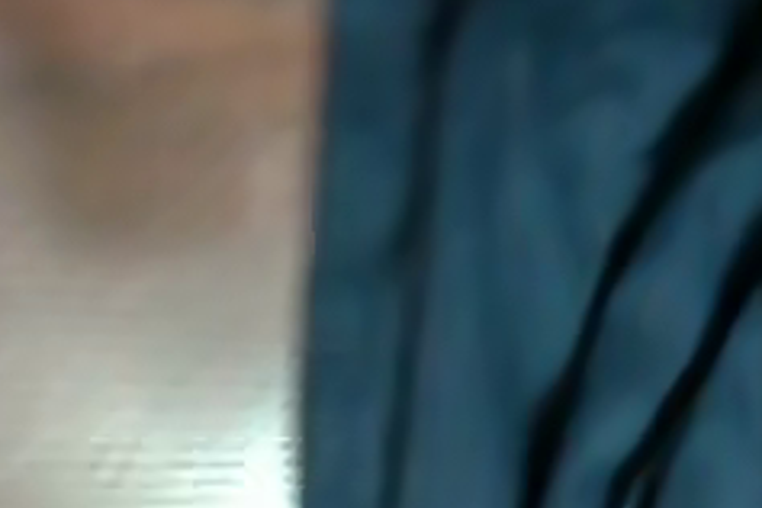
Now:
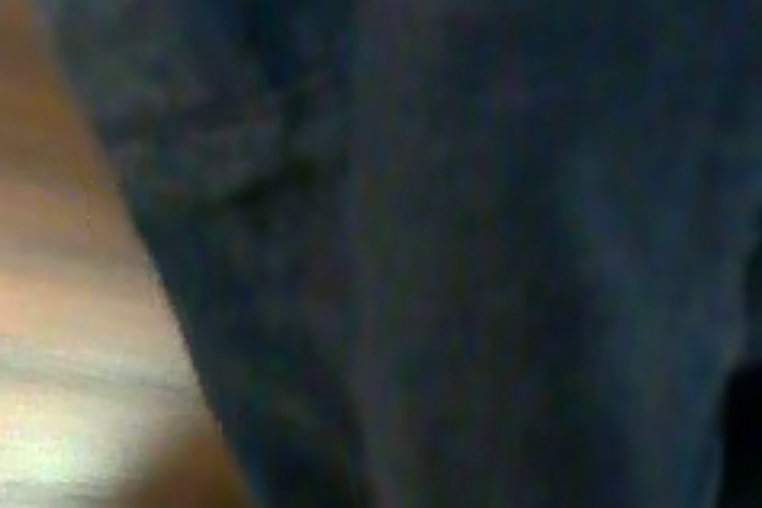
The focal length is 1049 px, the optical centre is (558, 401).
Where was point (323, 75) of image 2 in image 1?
out of view
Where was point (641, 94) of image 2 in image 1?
out of view
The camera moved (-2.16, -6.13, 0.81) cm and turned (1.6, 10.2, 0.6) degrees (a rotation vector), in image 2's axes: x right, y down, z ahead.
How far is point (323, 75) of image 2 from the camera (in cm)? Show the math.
Same point in image 1: out of view, so can't triangulate
Depth by eye ≈ 11.7 cm
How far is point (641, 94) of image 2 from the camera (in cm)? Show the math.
Same point in image 1: out of view, so can't triangulate
Depth by eye ≈ 13.4 cm
